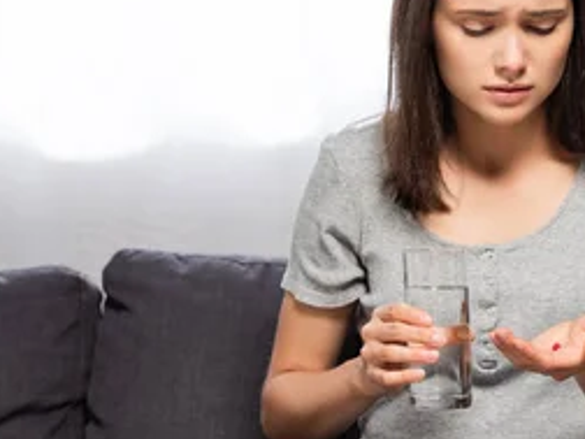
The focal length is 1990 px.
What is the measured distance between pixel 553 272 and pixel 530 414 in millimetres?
153

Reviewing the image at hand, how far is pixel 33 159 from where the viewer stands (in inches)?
119

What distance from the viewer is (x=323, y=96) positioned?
295 centimetres

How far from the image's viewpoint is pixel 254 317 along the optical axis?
2.49 metres

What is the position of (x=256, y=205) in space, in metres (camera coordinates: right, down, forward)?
(-0.05, -0.02, 2.97)

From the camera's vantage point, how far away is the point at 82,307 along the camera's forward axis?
261 centimetres

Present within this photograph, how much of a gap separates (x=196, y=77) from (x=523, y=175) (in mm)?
907

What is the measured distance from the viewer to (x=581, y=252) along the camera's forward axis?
2.12 meters

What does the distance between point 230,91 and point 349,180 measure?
801mm

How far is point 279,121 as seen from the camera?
296cm

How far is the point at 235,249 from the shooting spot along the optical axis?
9.76 feet

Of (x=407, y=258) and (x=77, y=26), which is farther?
(x=77, y=26)

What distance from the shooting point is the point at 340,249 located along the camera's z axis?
218 centimetres

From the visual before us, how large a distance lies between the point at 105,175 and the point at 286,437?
925mm

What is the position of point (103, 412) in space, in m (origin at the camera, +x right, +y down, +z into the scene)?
(-0.24, 0.24, 2.53)

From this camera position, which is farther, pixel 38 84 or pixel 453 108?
pixel 38 84

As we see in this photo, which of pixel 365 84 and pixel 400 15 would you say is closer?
pixel 400 15

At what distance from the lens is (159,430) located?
2.46 meters

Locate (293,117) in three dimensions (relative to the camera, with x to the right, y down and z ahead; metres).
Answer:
(0.00, -0.15, 2.96)

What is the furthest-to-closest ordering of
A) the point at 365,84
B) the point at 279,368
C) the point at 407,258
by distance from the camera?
the point at 365,84
the point at 279,368
the point at 407,258

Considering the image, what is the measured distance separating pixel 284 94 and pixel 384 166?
78cm

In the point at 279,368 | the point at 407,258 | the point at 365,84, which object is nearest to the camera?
the point at 407,258

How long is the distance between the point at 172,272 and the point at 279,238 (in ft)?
1.43
